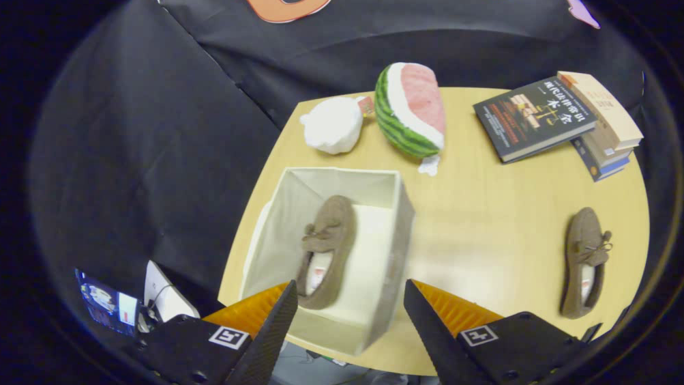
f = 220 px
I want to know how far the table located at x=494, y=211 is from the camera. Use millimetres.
332 mm.
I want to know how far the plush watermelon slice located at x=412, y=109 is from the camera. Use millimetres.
367 mm.
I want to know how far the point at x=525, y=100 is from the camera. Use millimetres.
313 mm.
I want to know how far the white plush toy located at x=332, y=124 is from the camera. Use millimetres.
466 mm.
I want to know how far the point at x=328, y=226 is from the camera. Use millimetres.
388 mm.
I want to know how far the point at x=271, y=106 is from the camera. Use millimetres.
896 mm.
